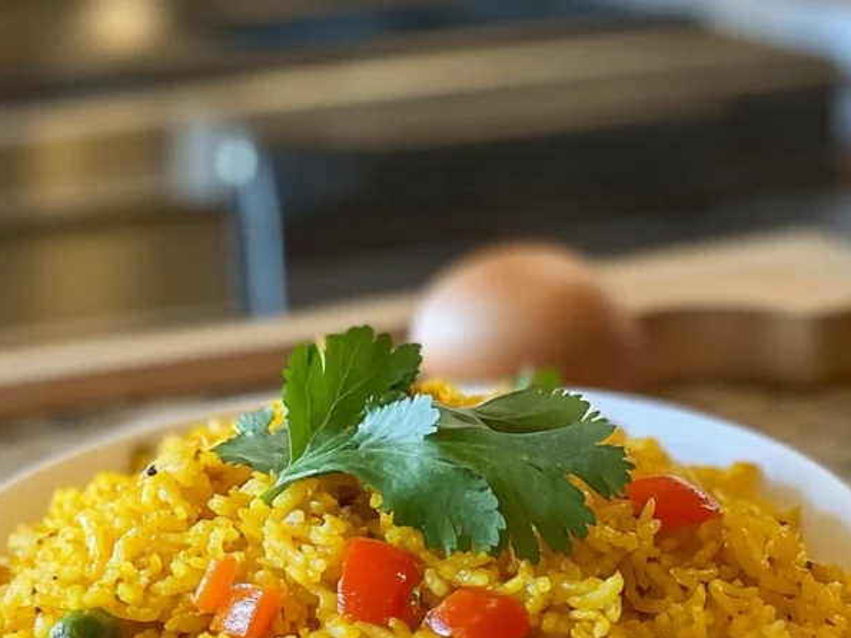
Question: What's the real length of the brown onion seen at (525, 319), longest dimension?
Answer: Approximately 7.0 centimeters.

